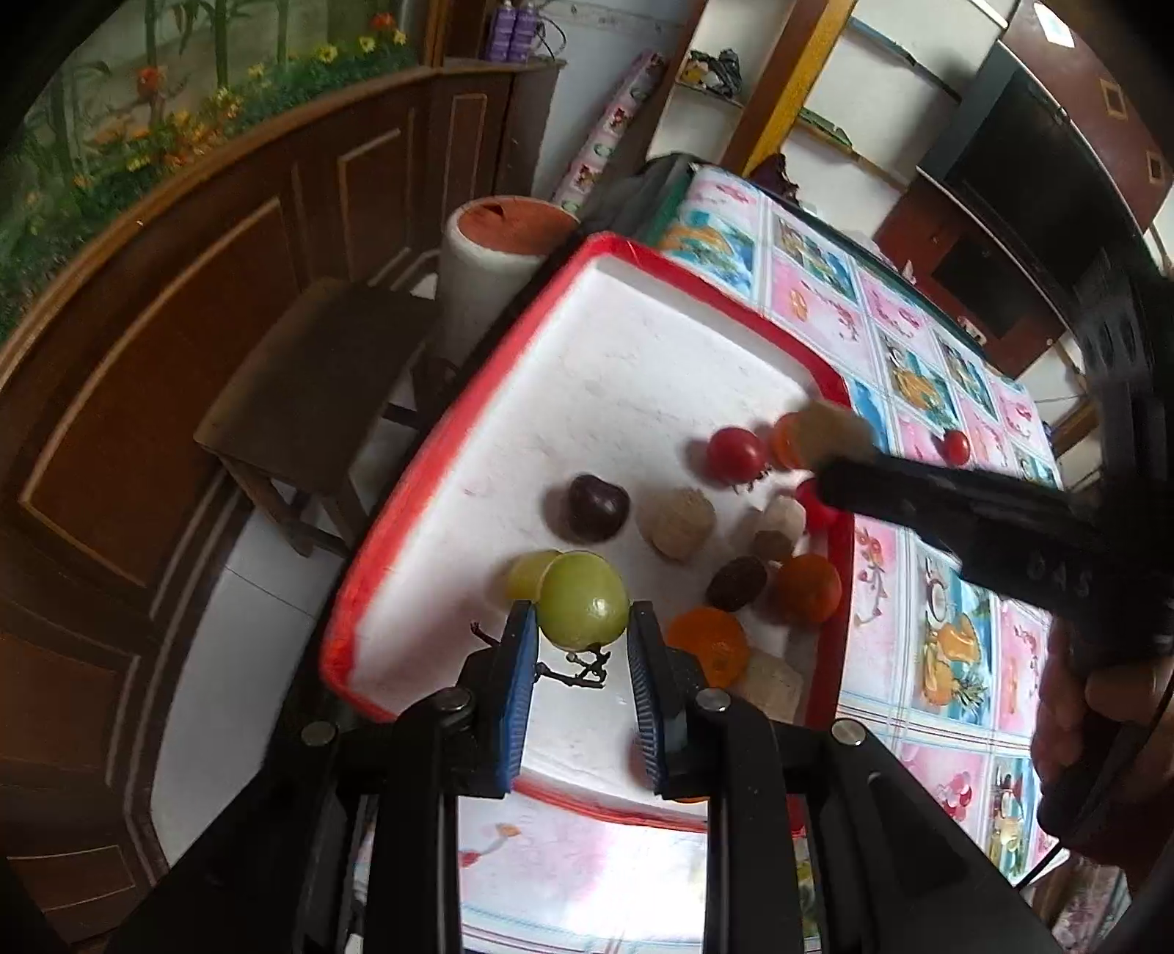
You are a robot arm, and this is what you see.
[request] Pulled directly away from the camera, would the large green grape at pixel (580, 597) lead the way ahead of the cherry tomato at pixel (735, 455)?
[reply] no
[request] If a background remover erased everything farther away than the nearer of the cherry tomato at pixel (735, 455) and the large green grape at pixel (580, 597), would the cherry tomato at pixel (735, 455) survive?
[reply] no
